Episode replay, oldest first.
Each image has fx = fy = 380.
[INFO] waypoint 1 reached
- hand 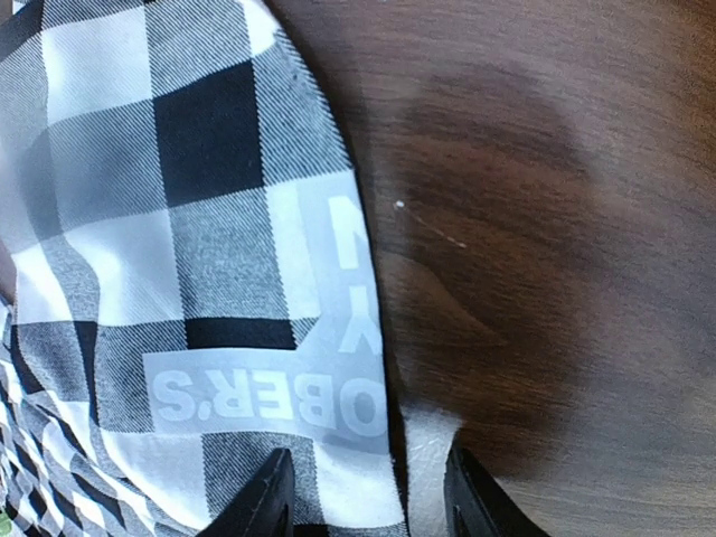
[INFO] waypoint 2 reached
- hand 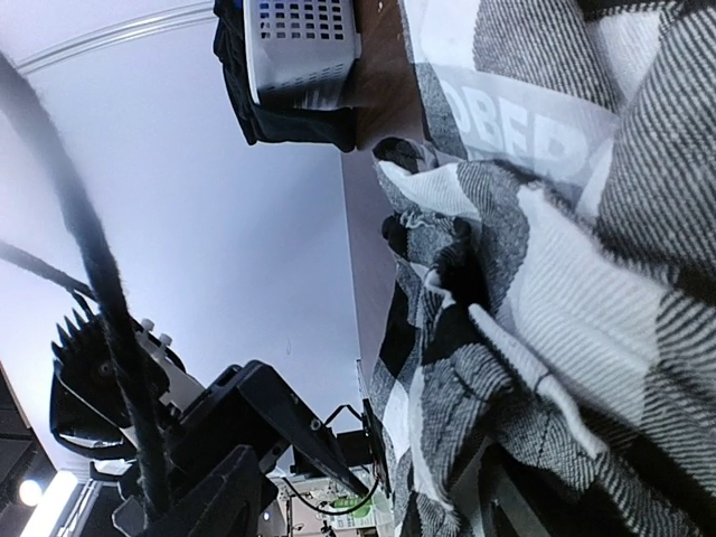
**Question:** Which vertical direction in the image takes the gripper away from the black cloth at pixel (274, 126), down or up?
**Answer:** down

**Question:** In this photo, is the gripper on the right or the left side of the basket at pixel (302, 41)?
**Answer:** right

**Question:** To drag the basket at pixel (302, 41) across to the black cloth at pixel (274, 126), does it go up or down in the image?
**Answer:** down

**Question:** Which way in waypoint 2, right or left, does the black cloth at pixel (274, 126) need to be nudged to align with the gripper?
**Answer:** right

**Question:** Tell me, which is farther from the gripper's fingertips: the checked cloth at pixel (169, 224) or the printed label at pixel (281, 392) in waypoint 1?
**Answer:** the checked cloth

